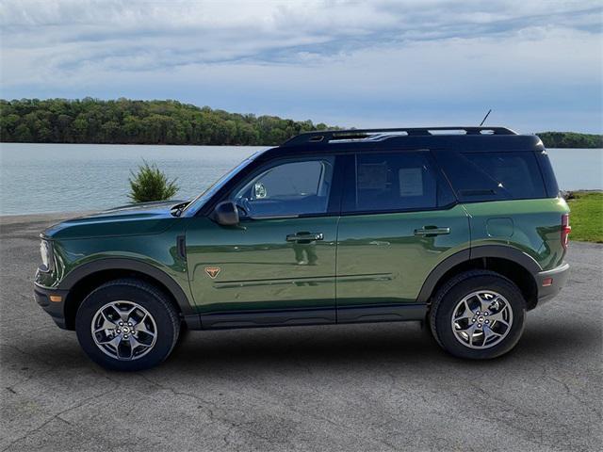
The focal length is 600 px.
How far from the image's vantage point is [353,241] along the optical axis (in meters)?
4.93

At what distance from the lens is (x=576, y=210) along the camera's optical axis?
16.6 m

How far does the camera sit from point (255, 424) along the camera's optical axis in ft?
12.8

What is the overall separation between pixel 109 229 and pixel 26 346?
68.4 inches

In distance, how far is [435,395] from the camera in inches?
172

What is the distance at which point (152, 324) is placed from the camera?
4.95 metres

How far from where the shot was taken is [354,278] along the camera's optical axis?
4.97 metres

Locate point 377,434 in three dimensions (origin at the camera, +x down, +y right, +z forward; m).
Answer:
(1.30, 0.47, 3.74)

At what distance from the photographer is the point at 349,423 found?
390 cm

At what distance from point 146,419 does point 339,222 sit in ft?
6.88

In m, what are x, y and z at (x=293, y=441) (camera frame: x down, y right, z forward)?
(1.31, -0.05, 3.65)

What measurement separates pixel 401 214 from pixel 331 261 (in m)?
0.71

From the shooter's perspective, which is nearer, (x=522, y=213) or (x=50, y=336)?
(x=522, y=213)

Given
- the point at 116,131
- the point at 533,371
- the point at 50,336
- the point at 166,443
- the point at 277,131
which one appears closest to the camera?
the point at 166,443

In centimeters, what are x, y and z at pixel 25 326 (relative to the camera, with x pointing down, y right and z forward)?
(107, -295, 643)

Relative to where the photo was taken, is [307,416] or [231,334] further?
[231,334]

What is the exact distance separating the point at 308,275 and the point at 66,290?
201cm

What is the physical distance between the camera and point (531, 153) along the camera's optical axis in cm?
520

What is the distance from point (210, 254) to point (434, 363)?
209 centimetres

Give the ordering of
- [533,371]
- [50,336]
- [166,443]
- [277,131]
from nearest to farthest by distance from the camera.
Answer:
1. [166,443]
2. [533,371]
3. [50,336]
4. [277,131]

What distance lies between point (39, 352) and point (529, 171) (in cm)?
470

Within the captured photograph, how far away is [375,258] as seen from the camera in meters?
4.96

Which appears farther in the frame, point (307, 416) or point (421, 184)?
point (421, 184)
